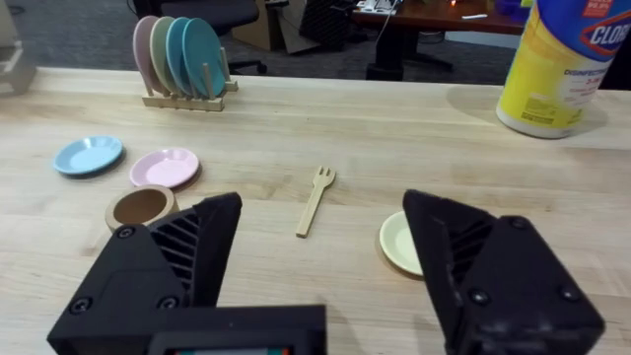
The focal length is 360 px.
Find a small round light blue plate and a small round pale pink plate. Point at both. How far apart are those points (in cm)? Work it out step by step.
Small round light blue plate: pixel (93, 152), depth: about 46.8 cm
Small round pale pink plate: pixel (168, 167), depth: about 44.2 cm
Gap in the image plane: about 11.1 cm
Depth gap = 46.8 - 44.2 = 2.6 cm
Total distance = sqrt(gap in the image plane^2 + depth gap^2) = sqrt(11.1^2 + 2.6^2) = 11.4 cm
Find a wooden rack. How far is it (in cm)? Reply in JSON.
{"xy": [174, 100], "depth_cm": 55.5}
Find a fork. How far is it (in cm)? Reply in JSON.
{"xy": [325, 174], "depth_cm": 43.3}
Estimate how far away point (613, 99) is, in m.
0.59
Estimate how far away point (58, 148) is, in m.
0.48
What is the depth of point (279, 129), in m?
0.52
